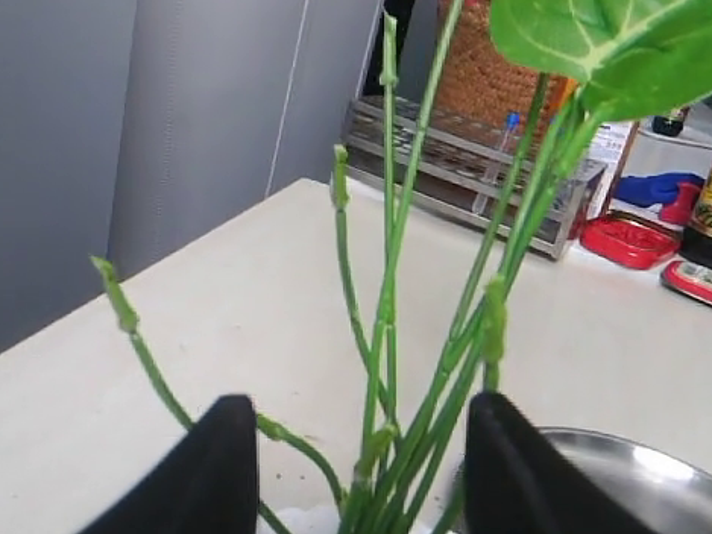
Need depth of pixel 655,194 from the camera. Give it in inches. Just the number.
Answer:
38.9
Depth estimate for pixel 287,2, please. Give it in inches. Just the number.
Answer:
55.5
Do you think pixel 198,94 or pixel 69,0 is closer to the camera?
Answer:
pixel 69,0
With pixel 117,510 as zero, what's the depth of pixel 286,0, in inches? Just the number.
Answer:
51.9
